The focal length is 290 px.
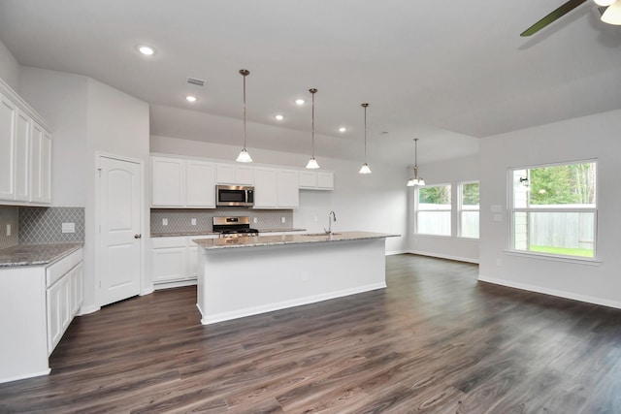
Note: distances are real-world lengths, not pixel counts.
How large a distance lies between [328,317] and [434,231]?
565 centimetres

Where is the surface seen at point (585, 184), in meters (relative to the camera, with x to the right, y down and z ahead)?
(4.03, -0.33, 4.23)

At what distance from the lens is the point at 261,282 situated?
3.71m

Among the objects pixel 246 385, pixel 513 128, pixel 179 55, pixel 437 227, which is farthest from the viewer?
pixel 437 227

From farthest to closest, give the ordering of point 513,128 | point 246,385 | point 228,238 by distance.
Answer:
point 513,128 → point 228,238 → point 246,385

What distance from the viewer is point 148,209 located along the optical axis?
4410mm

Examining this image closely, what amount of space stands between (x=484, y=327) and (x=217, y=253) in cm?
314

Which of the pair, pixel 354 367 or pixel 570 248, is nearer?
pixel 354 367

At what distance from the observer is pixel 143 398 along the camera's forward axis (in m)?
2.02

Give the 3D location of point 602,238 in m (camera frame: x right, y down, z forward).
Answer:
(4.04, 0.43, 4.00)

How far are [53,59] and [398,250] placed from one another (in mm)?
8087

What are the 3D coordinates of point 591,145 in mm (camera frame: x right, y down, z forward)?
(3989, -868, 4102)

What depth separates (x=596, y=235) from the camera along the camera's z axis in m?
4.06

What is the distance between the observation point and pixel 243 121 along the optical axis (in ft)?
17.0

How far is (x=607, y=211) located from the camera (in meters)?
3.96

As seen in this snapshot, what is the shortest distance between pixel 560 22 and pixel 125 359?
4725 millimetres

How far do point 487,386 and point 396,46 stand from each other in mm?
3027

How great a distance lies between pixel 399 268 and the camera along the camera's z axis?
6.40 m

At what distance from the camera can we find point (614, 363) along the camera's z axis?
97.9 inches

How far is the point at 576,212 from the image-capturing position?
4320mm

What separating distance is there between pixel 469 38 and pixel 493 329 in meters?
2.99

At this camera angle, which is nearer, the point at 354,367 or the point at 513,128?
the point at 354,367

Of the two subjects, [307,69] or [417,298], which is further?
[417,298]
